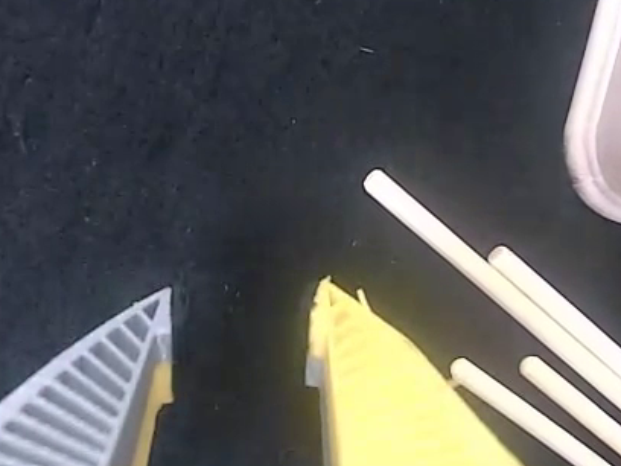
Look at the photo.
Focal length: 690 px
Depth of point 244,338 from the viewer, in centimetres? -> It's 15.2 centimetres away.
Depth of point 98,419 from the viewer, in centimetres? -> It's 9.8 centimetres away.
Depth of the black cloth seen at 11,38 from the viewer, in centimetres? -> It's 13.8 centimetres away.
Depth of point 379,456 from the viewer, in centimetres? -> It's 9.2 centimetres away.
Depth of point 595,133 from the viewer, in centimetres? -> It's 16.1 centimetres away.
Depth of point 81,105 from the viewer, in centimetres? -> It's 14.2 centimetres away.
